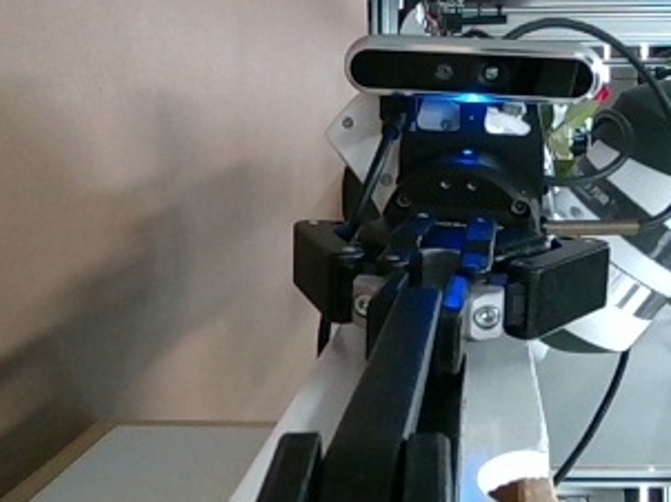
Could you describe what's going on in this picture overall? A robot arm with a black gripper faces the viewer, with a silver-rimmed camera bar mounted above its fingers. A plain tan surface with a soft shadow fills the left side, while cables and metal framing are visible on the right. Pale flat surfaces lie below.
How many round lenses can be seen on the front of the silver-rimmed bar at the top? Two.
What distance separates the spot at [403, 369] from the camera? 7.0 inches.
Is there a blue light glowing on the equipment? Yes, there is.
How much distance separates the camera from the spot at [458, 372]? 9.5 inches.
